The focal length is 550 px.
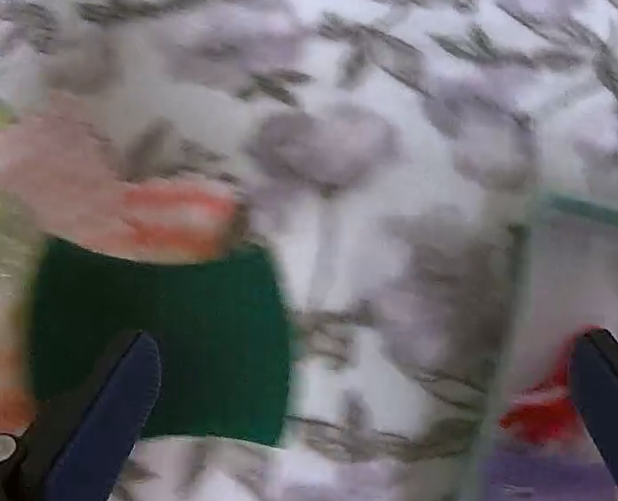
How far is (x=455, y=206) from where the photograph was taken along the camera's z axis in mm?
233

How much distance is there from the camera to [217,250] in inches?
8.95

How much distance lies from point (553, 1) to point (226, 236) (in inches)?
8.32

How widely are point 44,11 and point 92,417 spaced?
11.22 inches

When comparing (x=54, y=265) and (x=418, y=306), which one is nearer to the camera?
(x=54, y=265)

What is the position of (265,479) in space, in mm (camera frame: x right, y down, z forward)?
(-19, 94, 209)

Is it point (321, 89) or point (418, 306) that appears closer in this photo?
point (418, 306)

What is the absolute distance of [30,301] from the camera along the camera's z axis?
0.514 feet

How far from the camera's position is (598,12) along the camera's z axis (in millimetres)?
253

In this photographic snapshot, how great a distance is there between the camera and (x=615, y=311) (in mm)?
214

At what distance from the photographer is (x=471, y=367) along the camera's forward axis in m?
0.216

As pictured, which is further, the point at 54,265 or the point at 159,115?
the point at 159,115

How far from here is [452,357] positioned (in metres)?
0.218

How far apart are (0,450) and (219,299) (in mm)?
117

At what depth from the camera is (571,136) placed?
238 mm

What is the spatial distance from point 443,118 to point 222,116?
10.5 cm

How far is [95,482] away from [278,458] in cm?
13.7

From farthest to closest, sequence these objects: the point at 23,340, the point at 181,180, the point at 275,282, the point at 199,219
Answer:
the point at 181,180, the point at 199,219, the point at 275,282, the point at 23,340

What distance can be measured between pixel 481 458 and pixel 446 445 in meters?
0.031

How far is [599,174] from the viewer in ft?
0.764

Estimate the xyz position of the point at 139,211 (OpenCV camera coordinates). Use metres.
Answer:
(-0.072, -0.015, 0.224)

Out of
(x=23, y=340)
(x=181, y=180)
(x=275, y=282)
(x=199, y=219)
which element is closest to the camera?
(x=23, y=340)

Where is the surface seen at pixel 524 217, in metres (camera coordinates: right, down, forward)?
(0.096, -0.014, 0.230)
